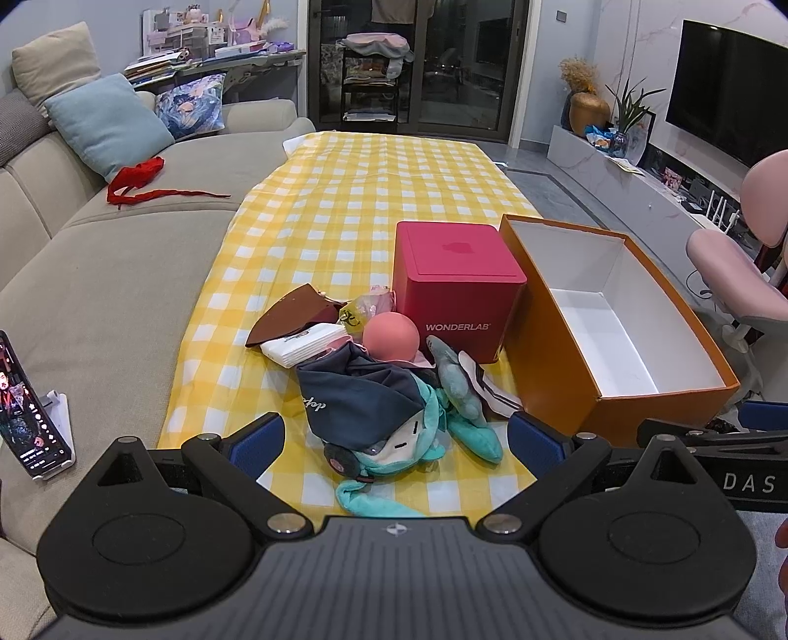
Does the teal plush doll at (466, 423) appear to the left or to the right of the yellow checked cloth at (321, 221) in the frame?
Right.
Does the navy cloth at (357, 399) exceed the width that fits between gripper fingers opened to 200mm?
No.
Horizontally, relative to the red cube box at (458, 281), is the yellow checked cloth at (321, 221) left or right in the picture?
Left.
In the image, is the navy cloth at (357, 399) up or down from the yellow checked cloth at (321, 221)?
Down.
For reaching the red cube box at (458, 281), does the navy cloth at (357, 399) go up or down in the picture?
Up.
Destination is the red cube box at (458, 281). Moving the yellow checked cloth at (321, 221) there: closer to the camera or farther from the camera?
Closer.
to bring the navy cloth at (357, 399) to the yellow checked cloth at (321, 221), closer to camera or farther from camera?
Farther.
